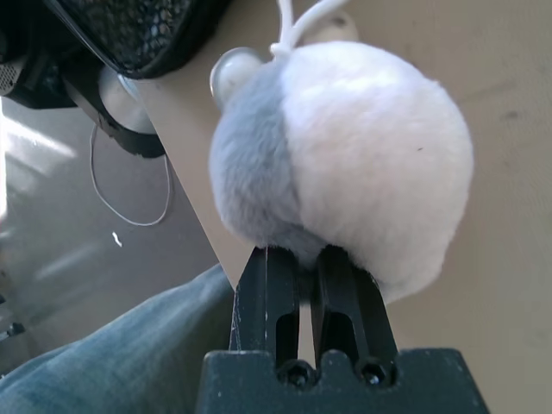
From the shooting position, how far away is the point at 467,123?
0.099 meters

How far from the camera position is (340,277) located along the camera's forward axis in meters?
0.086

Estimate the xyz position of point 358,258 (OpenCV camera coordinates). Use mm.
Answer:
(24, 14, 92)

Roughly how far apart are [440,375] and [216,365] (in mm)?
38

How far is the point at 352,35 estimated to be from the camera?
10.7cm

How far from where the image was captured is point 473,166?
0.102 meters

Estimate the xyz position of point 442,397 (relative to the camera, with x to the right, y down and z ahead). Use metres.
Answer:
(0.028, 0.031, 0.054)

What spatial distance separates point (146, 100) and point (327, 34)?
0.090 meters

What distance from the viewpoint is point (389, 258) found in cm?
9.1

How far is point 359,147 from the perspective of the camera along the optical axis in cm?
8.1

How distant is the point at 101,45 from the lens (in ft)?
0.442

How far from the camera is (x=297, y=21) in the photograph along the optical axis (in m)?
0.110

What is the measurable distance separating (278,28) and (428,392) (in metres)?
0.116

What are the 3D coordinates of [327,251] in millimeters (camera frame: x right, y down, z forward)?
(16, 12, 94)

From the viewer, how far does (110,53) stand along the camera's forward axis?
13.6 centimetres
